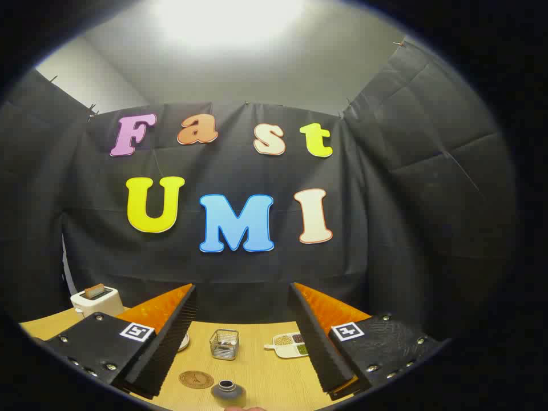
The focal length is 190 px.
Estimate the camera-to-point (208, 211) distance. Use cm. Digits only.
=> 78.2
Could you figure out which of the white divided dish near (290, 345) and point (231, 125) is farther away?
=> point (231, 125)
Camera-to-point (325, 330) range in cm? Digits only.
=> 8.0
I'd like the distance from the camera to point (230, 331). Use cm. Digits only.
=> 44.6
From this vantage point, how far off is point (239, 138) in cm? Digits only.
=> 90.5
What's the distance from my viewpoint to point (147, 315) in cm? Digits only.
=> 7.7
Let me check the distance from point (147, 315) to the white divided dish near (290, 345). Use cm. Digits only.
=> 60.1
